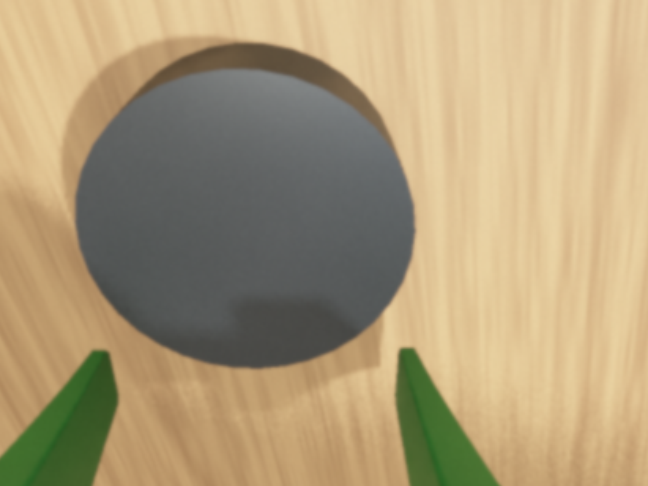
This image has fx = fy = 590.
In the depth comparison of the spot at pixel (569, 106) and the spot at pixel (590, 354), the closer one is the spot at pixel (569, 106).
Measured from the camera, the closer of the cap at (246, 209) and the spot at pixel (571, 459) is the cap at (246, 209).
In camera coordinates, the spot at pixel (511, 0) has a depth of 3.6 in.
The distance from the camera to the spot at pixel (167, 480) comes out to 5.7 in.
